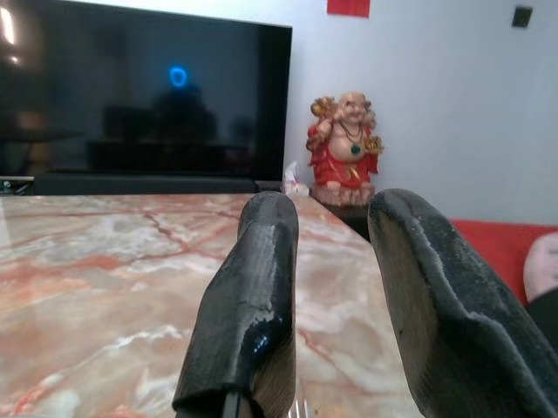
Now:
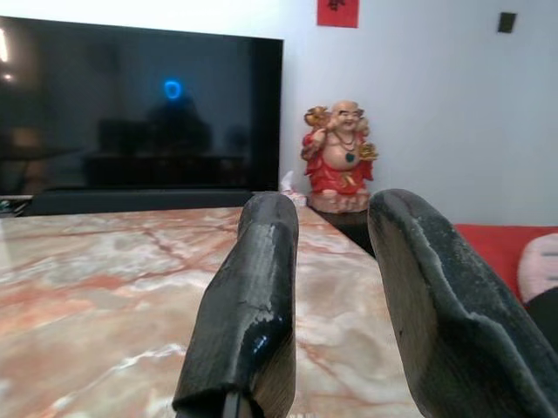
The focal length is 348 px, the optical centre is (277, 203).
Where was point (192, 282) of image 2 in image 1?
[190, 266]
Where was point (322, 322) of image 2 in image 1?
[321, 310]
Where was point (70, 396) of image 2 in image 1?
[60, 374]
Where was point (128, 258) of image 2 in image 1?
[127, 239]
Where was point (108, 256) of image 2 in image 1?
[106, 237]
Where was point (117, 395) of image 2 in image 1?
[108, 375]
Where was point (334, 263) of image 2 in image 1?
[335, 252]
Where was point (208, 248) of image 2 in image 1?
[208, 233]
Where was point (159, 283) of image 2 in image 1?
[157, 265]
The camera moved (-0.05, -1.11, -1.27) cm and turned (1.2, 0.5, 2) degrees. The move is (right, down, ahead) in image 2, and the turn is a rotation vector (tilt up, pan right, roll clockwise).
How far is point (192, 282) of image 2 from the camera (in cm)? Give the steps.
Match in image 1: (190, 266)
Lens distortion: small
Corrected for the turn = (190, 266) rotated by (-1.2, -0.5, -2) degrees = (189, 277)
Parallax in y = 277 - 282 = -5 px, too small to triangulate
Depth ≈ 48.7 cm
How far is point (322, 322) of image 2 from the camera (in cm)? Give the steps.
Match in image 1: (321, 310)
Lens distortion: small
Corrected for the turn = (321, 310) rotated by (-1.2, -0.5, -2) degrees = (322, 316)
Parallax in y = 316 - 322 = -6 px, too small to triangulate
Depth ≈ 40.0 cm
